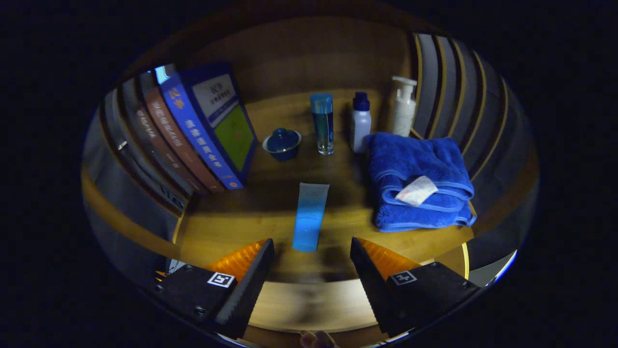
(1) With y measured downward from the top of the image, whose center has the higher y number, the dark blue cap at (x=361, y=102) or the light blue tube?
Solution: the light blue tube
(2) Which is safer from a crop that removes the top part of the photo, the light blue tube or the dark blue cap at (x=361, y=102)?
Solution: the light blue tube
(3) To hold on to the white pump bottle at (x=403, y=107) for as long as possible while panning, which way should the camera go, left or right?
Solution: right
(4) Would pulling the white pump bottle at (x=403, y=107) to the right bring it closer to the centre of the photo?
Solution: no
